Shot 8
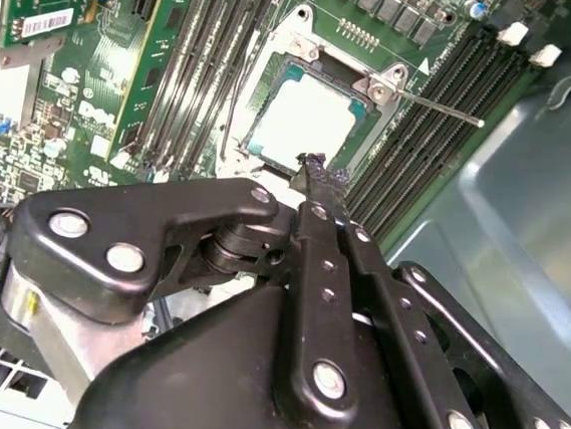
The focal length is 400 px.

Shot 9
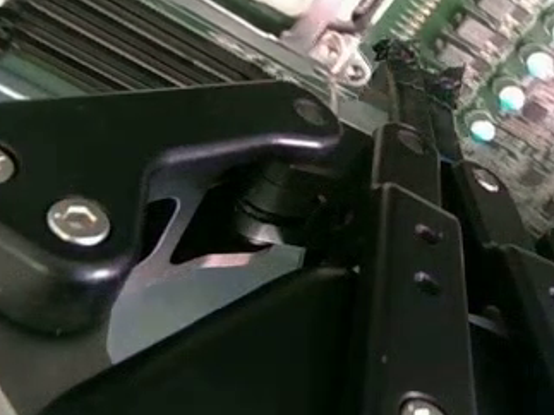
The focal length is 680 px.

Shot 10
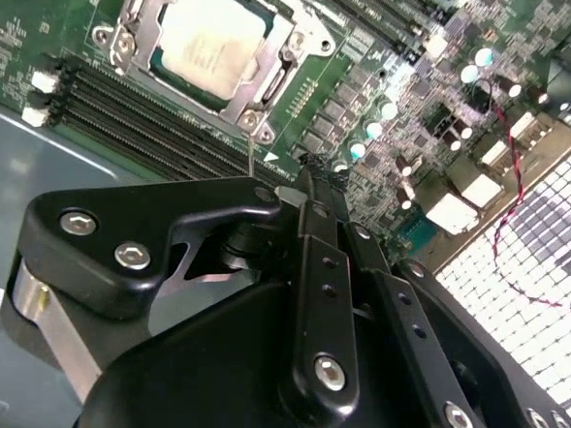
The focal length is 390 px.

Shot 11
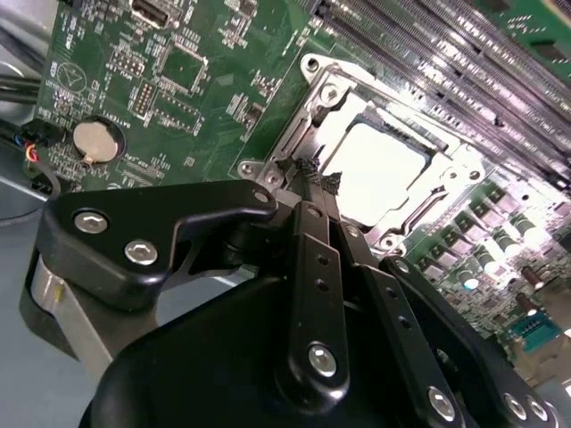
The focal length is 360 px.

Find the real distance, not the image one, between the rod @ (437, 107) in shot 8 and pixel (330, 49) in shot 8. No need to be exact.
60 mm
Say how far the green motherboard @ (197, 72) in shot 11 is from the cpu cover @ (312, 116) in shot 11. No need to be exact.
52 mm
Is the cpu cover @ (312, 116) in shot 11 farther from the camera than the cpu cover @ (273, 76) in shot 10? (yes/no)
no
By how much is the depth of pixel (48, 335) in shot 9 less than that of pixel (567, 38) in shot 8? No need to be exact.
114 mm
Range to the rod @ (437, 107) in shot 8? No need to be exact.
163 mm
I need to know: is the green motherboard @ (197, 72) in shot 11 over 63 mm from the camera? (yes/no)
yes
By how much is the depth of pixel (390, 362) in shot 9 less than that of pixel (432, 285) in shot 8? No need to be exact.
48 mm
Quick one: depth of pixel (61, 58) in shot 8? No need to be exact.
202 mm
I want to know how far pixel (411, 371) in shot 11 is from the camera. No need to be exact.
69 mm
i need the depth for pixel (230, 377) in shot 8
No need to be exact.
62 mm
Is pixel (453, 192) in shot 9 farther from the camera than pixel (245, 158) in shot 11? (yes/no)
no
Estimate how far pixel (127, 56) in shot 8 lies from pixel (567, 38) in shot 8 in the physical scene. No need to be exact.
216 mm
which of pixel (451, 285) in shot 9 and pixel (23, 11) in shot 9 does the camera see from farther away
pixel (23, 11) in shot 9
